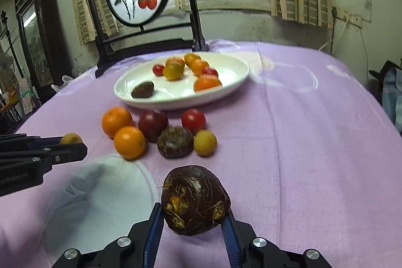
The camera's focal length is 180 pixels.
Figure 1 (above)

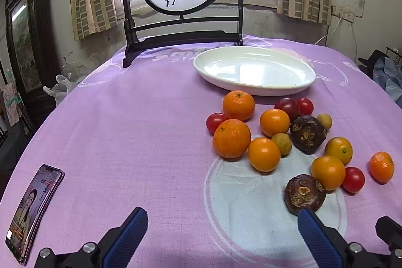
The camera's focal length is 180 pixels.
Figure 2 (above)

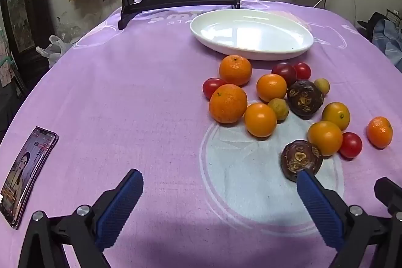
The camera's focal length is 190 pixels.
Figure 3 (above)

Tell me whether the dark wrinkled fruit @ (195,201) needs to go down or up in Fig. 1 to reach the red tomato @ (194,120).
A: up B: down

A

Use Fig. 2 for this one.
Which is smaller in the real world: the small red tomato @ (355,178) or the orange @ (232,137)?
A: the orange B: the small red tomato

B

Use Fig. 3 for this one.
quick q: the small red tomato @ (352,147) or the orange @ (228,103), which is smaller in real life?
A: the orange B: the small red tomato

B

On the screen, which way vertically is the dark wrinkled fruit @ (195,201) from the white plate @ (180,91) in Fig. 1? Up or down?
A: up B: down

B

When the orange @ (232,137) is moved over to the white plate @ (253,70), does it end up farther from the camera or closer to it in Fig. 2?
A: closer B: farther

B

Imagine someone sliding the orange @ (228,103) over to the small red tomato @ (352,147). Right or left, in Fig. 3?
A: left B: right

B

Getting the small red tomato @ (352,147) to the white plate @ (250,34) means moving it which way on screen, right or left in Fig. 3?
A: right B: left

B

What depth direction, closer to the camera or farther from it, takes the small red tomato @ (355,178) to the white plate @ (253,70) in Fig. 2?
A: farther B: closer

A

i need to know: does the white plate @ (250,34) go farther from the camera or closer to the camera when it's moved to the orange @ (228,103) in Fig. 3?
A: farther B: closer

B

